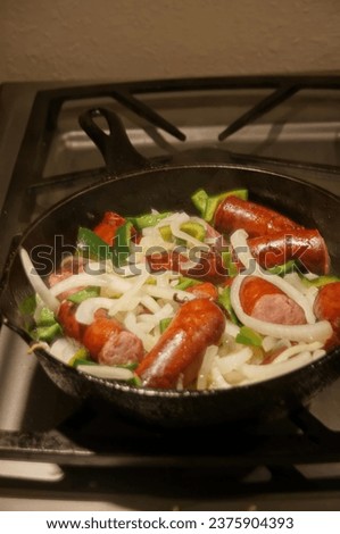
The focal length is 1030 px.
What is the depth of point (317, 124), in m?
1.051
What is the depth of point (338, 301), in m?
0.779
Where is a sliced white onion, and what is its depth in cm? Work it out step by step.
Location: (278, 328)
Endpoints: (231, 302), (324, 341)
Size in the image = sqrt((324 - 231)**2 + (341 - 302)**2) = 101 px
Physical size ~ 7.5 cm
Depth = focal length * physical size / size in the image = 1030 * 7.5 / 101 = 76.5 cm
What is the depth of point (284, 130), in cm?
105.1
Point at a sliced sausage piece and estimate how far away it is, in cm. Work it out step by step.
Location: (183, 344)
Endpoints: (148, 386), (216, 305)
Size in the image = sqrt((216 - 148)**2 + (386 - 305)**2) = 106 px
Physical size ~ 7.7 cm
Depth = focal length * physical size / size in the image = 1030 * 7.7 / 106 = 74.8 cm
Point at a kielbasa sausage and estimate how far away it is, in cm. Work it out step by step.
Location: (101, 336)
Endpoints: (58, 313), (141, 358)
Size in the image = sqrt((141 - 58)**2 + (358 - 313)**2) = 94 px
Physical size ~ 7.0 cm
Depth = focal length * physical size / size in the image = 1030 * 7.0 / 94 = 76.7 cm
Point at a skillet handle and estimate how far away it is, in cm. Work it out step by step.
Location: (113, 142)
Endpoints: (86, 110), (134, 169)
Size in the image = sqrt((134 - 86)**2 + (169 - 110)**2) = 76 px
Physical size ~ 6.8 cm
Depth = focal length * physical size / size in the image = 1030 * 6.8 / 76 = 92.2 cm
